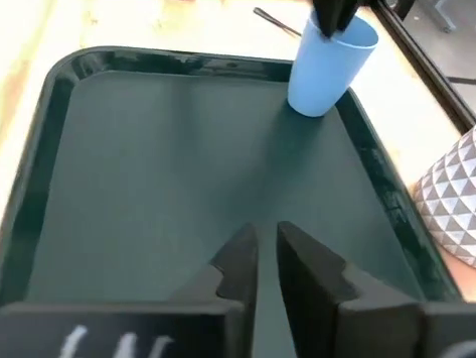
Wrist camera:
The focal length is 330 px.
Seen from the camera, would moving rightward make the gripper's sideways miss of the cup worse?
no
If you cut the picture in two and binned the half with the cup, which half, right or left, did you bin?
right
